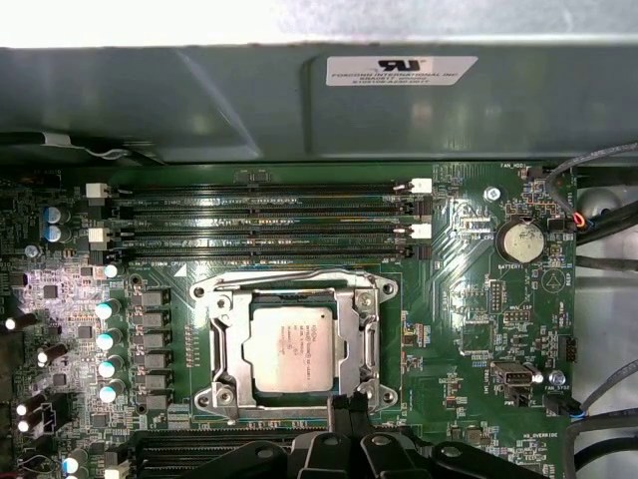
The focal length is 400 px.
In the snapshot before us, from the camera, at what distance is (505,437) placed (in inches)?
8.02

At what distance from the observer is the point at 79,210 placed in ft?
0.636

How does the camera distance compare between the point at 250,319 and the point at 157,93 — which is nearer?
the point at 157,93

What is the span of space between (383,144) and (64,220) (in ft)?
0.509

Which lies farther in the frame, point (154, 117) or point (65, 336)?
point (65, 336)

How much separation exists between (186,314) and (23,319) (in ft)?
0.256

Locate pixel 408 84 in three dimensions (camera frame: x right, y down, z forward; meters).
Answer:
(0.021, -0.038, 0.093)

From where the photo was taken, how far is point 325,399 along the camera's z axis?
0.644ft

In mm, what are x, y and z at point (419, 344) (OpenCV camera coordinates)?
(52, 50, 200)

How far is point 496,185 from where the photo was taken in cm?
19.6

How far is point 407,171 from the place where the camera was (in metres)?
0.193

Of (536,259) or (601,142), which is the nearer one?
(601,142)

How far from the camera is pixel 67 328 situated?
19.7 cm

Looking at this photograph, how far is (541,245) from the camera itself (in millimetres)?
192

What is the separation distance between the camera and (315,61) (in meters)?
0.079

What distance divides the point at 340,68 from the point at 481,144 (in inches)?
3.88

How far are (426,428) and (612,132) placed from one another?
0.516 feet

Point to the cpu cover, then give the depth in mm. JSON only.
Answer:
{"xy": [359, 339], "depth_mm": 192}

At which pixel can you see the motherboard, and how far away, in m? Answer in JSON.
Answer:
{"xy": [478, 318], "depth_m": 0.200}
